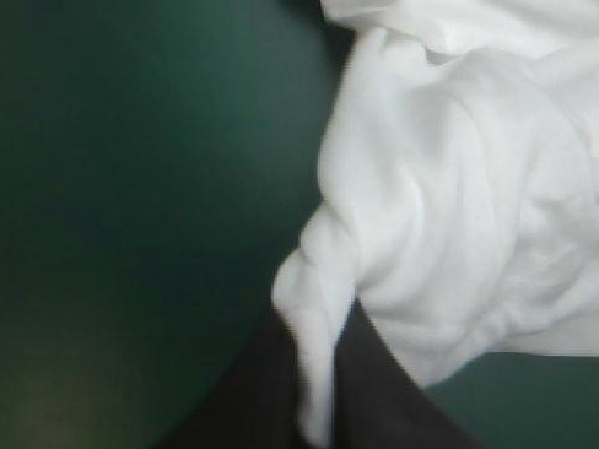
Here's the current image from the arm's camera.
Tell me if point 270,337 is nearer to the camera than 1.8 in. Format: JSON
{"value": false}
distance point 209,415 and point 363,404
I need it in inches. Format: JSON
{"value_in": 0.8}
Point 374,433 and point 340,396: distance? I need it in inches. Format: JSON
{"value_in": 0.5}
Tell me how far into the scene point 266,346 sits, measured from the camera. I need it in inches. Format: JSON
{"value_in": 3.8}
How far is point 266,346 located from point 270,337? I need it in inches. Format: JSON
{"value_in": 0.1}
